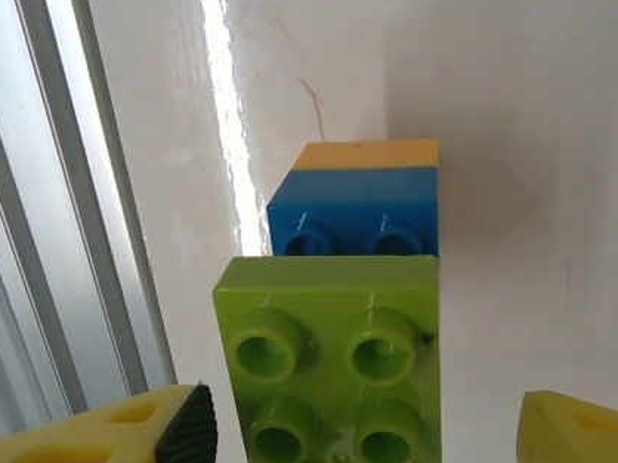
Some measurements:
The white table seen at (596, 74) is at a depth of 16 cm.
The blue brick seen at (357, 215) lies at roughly 10 cm from the camera.
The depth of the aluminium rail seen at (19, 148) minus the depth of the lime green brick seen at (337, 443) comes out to 11 cm.
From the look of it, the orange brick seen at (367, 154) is 13 cm from the camera.
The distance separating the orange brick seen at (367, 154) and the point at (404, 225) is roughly 3 cm.
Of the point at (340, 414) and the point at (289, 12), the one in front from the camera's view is the point at (340, 414).
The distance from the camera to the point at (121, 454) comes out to 7 cm.
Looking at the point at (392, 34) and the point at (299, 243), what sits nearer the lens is the point at (299, 243).
